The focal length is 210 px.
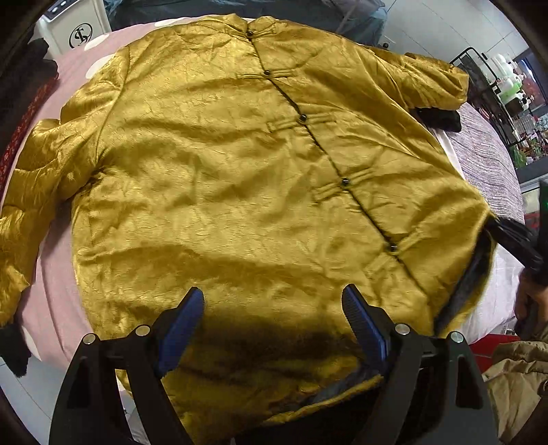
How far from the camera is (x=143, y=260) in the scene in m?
0.161

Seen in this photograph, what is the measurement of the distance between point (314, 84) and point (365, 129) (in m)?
0.092

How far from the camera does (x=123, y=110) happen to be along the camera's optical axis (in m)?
0.165

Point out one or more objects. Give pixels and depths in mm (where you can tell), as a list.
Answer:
- black rack (486, 79)
- gold satin jacket (223, 178): 181 mm
- white appliance (73, 30)
- pink dotted bedcover (51, 301)

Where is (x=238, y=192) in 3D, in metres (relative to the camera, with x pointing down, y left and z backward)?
(-0.034, 0.031, -0.183)

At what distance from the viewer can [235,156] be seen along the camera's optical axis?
0.186m

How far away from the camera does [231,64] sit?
0.200 metres

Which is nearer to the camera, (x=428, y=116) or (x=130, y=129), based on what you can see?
(x=130, y=129)

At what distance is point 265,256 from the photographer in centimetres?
18.0

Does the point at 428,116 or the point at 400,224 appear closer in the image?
the point at 400,224

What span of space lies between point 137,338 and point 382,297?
0.213 meters

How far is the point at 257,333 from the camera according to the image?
166 mm

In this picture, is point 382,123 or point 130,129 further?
point 382,123

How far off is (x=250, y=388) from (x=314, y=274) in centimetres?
12.7

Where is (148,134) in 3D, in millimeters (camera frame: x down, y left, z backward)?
(-98, 126, -168)

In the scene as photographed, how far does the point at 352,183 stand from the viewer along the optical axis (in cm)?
21.0

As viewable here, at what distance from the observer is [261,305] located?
17.1 centimetres
